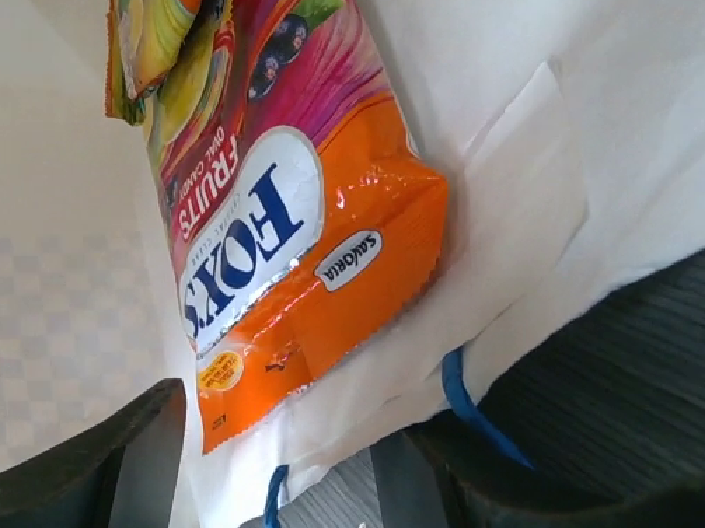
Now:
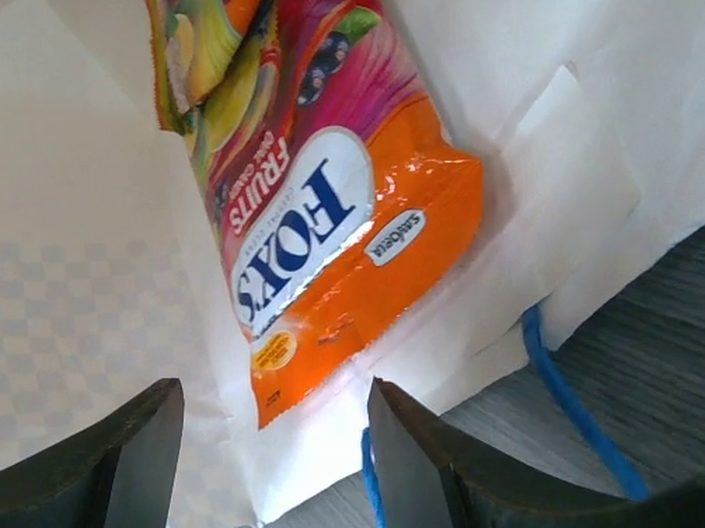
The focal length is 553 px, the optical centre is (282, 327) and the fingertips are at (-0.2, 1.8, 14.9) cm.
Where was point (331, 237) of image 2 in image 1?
[277, 254]
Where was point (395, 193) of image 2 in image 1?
[349, 211]
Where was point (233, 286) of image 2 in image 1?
[181, 296]
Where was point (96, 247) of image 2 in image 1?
[47, 239]
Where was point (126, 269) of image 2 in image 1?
[81, 265]
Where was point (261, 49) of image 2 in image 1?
[216, 31]
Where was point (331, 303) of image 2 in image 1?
[278, 327]
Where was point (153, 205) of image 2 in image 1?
[116, 194]
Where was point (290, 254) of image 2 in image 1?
[235, 269]
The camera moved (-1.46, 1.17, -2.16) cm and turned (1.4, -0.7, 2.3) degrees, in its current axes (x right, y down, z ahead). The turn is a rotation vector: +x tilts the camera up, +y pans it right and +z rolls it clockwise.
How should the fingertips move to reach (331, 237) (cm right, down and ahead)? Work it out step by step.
Same point in image 1: (277, 254)
Lens distortion: small
Corrected for the turn = (277, 254) rotated by (-1.4, 0.7, -2.3) degrees = (281, 268)
Shift in x = 281 − 331 = -50 px
Pixels from centre = 281 − 282 = -1 px
Depth = (focal length × move right − pixels from centre × move ahead) ÷ shift = (553 × (-1.46) − (-1) × (-2.16)) ÷ (-50) = (-807.38 − 2.16) ÷ (-50) = -809.54 ÷ (-50) = 16.2 cm
Right of the camera = (x − centre x) × depth ÷ focal length = (331 − 282) × 16.2 ÷ 553 = 1.4 cm
Down from the camera = (y − centre y) × depth ÷ focal length = (237 − 327) × 16.2 ÷ 553 = -2.6 cm
From the fingertips = (right, down, depth) − fingertips = (1.4, -2.6, 16.2) − (-0.2, 1.8, 14.9) = (1.6, -4.4, 1.3) cm
Between the fingers? no
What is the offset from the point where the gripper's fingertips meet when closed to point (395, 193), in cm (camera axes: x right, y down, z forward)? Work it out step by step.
Same point in image 1: (349, 211)
Lens distortion: small
Corrected for the turn = (349, 211) rotated by (-1.4, 0.7, -2.3) degrees = (351, 222)
Shift in x = 351 − 395 = -44 px
Pixels from centre = 351 − 282 = 69 px
Depth = (focal length × move right − pixels from centre × move ahead) ÷ shift = (553 × (-1.46) − 69 × (-2.16)) ÷ (-44) = (-807.38 − (-149.04)) ÷ (-44) = -658.34 ÷ (-44) = 15.0 cm
Right of the camera = (x − centre x) × depth ÷ focal length = (395 − 282) × 15.0 ÷ 553 = 3.1 cm
Down from the camera = (y − centre y) × depth ÷ focal length = (193 − 327) × 15.0 ÷ 553 = -3.6 cm
From the fingertips = (right, down, depth) − fingertips = (3.1, -3.6, 15.0) − (-0.2, 1.8, 14.9) = (3.3, -5.4, 0.1) cm
Between the fingers? no
